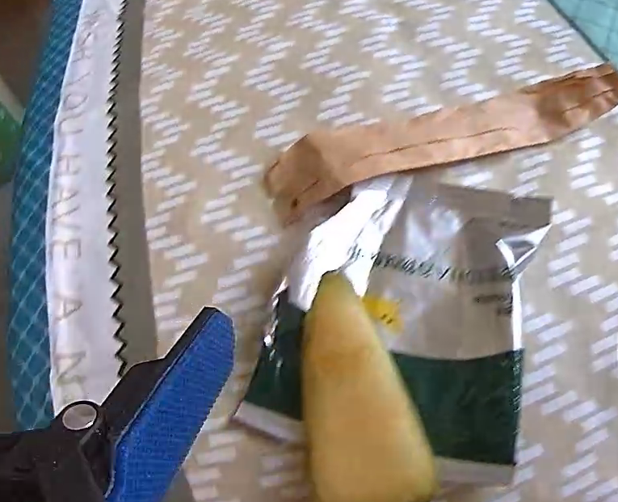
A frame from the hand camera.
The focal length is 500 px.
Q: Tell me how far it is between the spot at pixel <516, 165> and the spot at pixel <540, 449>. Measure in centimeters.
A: Roughly 13.5 centimeters.
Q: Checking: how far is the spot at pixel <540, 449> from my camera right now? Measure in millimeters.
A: The spot at pixel <540, 449> sits about 167 millimeters away.
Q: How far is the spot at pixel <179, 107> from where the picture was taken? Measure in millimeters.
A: Approximately 276 millimeters.
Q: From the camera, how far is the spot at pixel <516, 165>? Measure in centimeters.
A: 22.4 centimeters or so.
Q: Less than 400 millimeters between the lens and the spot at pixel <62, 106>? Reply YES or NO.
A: YES
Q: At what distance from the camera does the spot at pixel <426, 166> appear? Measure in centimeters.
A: That's 21.7 centimeters.
